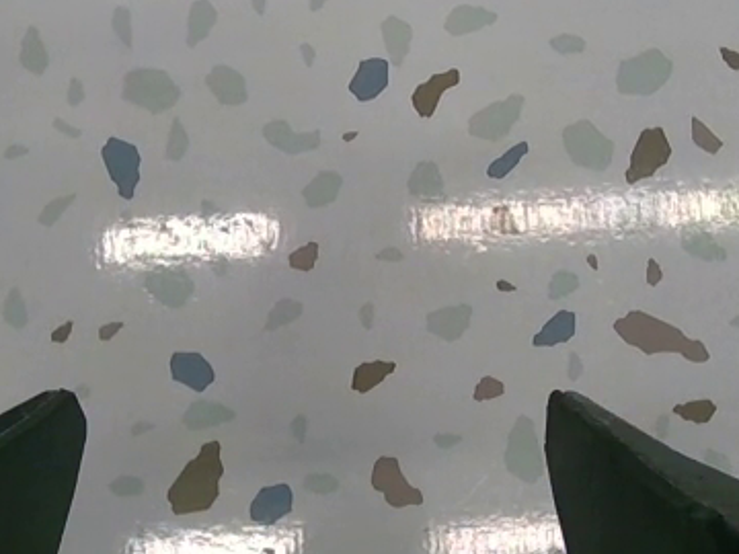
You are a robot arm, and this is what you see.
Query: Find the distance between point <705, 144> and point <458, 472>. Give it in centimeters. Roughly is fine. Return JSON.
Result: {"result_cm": 13}
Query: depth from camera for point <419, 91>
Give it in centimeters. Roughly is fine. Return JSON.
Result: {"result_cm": 27}
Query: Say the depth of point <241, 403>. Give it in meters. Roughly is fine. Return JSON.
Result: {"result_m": 0.26}
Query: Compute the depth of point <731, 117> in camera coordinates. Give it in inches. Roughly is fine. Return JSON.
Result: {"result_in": 10}
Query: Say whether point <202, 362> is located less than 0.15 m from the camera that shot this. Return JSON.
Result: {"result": false}
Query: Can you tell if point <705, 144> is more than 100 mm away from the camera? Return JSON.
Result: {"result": true}
